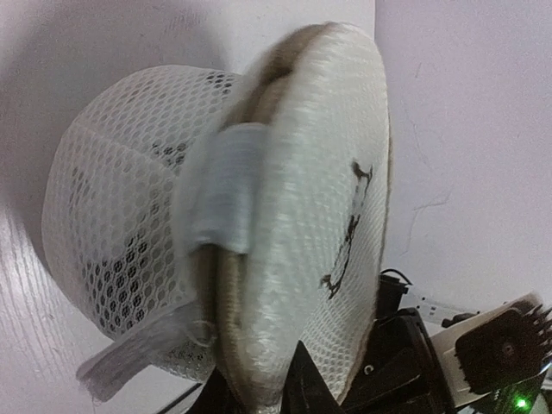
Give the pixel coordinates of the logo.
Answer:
[352,225]

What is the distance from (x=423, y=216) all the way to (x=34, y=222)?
0.737 meters

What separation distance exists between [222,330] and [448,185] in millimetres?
713

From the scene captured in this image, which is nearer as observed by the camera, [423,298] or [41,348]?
[41,348]

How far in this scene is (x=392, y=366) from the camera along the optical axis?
5.21 inches

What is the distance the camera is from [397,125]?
2.156 ft

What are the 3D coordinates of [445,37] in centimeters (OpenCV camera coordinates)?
(43.5, -40.7, 55.6)

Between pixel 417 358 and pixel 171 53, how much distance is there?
23.1 centimetres

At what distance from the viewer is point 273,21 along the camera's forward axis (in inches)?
9.55

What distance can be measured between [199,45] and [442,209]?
66.5cm

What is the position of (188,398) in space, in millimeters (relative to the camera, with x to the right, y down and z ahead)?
(-77, 188, 233)

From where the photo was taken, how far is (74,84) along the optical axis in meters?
0.112

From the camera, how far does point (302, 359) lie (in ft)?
0.250

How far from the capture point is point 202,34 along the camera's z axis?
0.175m

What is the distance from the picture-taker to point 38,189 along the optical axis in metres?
0.108

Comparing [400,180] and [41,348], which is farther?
[400,180]

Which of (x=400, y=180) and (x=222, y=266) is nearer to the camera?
(x=222, y=266)

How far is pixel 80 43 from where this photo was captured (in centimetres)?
10.8
